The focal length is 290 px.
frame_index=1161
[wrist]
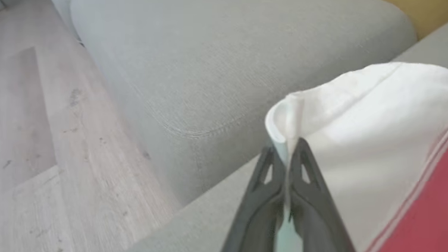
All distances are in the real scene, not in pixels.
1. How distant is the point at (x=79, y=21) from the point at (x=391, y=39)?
93 centimeters
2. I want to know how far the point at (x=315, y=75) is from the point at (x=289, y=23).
14 centimeters
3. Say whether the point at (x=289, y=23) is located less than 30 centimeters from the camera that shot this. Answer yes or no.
no
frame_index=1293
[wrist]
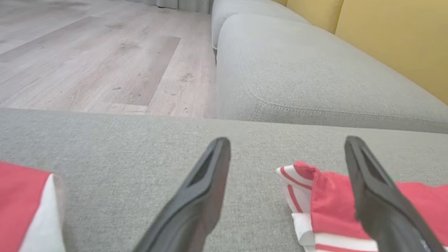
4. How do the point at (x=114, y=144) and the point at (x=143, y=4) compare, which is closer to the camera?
the point at (x=114, y=144)
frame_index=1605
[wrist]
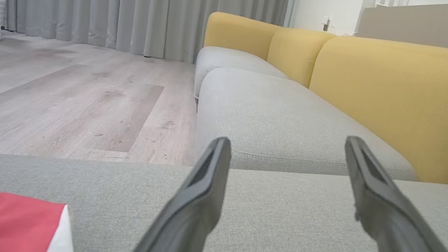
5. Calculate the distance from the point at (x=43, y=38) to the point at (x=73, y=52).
64 centimeters
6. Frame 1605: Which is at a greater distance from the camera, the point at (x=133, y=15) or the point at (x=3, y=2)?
the point at (x=133, y=15)
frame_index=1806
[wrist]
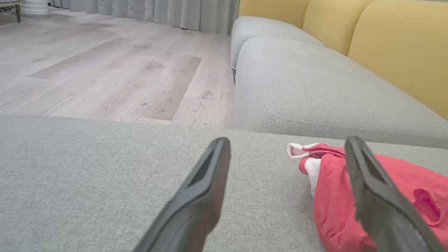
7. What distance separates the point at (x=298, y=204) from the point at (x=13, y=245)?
22 centimeters
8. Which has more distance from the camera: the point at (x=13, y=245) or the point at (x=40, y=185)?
the point at (x=40, y=185)
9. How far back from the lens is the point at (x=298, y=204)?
28 centimeters
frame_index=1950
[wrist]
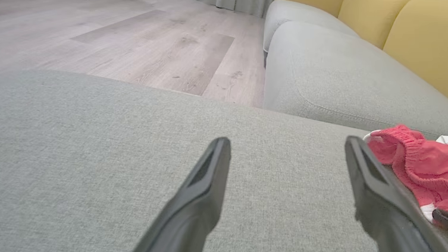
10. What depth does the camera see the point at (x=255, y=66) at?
177 centimeters
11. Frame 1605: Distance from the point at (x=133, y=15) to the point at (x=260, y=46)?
156 centimeters
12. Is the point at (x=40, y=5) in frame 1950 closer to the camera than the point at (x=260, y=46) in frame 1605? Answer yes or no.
yes
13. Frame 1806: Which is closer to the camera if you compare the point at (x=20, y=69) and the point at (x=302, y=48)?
the point at (x=302, y=48)
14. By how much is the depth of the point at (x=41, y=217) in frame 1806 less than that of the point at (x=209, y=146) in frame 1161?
18 centimeters
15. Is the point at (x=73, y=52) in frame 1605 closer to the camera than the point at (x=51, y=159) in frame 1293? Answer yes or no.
no
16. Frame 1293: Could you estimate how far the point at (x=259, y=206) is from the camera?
23 centimeters
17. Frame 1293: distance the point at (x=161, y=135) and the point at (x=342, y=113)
37 centimeters
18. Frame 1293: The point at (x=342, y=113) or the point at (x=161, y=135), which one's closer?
the point at (x=161, y=135)
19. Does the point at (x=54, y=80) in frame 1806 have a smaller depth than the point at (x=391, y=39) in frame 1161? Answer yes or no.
no
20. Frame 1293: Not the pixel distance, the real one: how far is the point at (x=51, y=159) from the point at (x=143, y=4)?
336 centimeters
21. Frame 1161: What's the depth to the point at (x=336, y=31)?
50 centimeters
